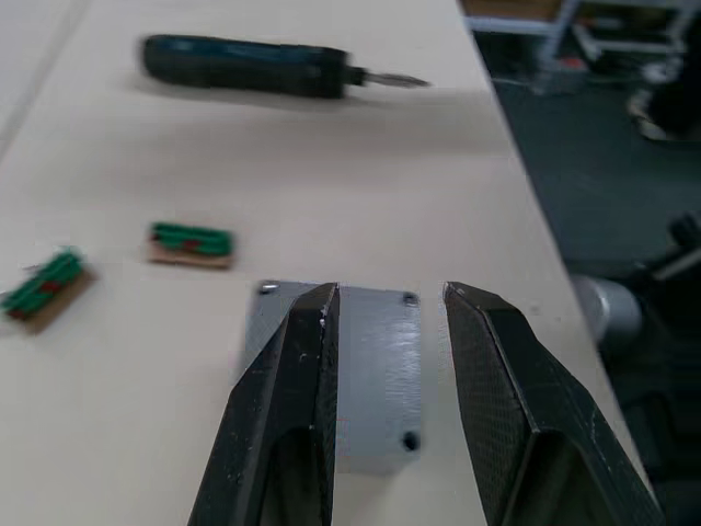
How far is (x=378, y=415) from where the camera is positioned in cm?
16.9

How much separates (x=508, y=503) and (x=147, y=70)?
0.391 meters

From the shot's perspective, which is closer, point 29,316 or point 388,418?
point 388,418

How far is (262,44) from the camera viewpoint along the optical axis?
34.0 cm

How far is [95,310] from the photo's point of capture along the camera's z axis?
24.4 centimetres

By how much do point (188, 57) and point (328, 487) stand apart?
35.3 centimetres

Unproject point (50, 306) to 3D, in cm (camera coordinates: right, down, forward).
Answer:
(-17.1, 2.6, 24.3)

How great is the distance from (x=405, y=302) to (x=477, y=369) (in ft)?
0.402

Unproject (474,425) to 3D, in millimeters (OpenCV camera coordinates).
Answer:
(22, 30, 78)

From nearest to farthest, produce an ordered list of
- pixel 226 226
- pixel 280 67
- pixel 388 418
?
pixel 388 418 → pixel 226 226 → pixel 280 67

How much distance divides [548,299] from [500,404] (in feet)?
0.744

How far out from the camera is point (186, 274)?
10.28 inches

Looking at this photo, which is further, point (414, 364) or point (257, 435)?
point (414, 364)

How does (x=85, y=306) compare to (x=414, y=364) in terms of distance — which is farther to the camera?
(x=85, y=306)

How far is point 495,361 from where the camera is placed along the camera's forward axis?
0.068 metres

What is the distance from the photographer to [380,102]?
0.375m

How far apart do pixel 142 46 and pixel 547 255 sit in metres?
0.348

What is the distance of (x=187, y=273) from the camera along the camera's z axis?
262mm

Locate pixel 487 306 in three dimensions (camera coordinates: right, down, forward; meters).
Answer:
(0.025, 0.008, 0.079)

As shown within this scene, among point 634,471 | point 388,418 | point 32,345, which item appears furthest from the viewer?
point 32,345

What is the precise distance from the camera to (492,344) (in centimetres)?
7.0

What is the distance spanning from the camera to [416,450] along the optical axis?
162 millimetres

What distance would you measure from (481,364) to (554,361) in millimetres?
12
